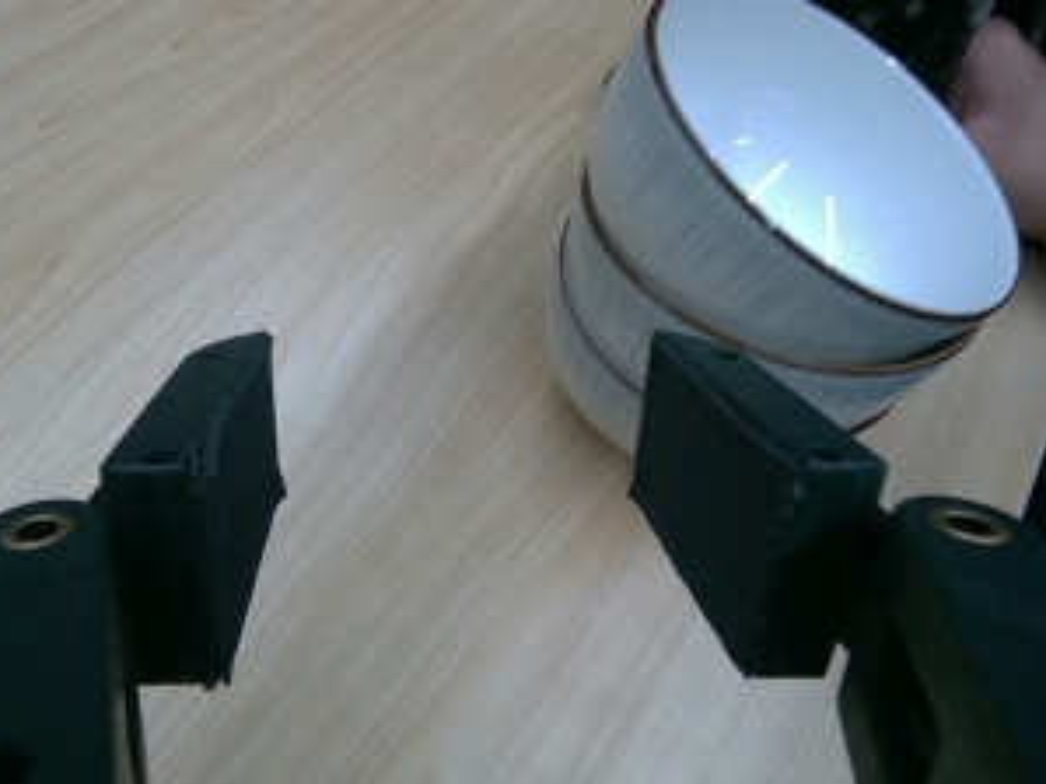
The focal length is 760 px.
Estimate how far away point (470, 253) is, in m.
0.322
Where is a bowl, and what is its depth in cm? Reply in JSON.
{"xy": [788, 250], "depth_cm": 16.7}
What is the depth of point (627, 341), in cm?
21.1
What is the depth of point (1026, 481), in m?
0.292
